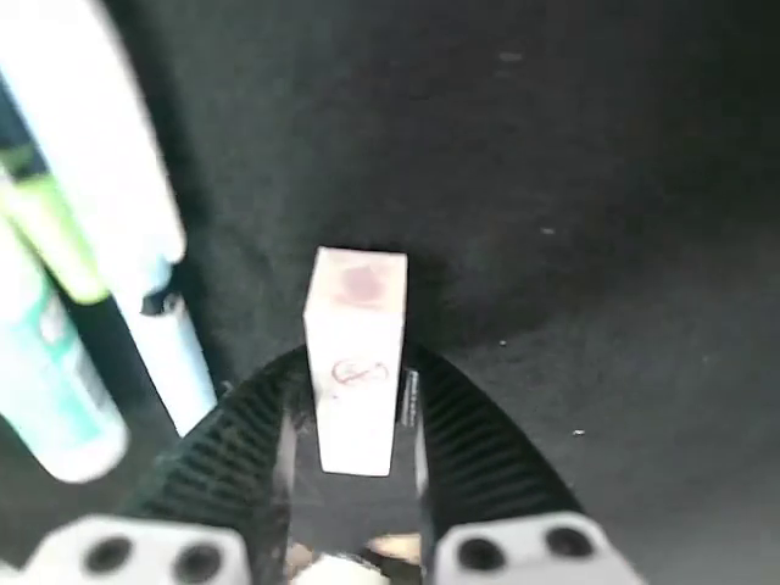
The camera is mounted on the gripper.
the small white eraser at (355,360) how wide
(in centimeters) 1.8 cm.
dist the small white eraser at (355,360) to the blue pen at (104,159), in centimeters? 5.5 cm.
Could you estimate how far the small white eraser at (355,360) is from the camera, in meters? 0.108 m.
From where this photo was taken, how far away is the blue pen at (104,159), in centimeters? 8.3 cm.
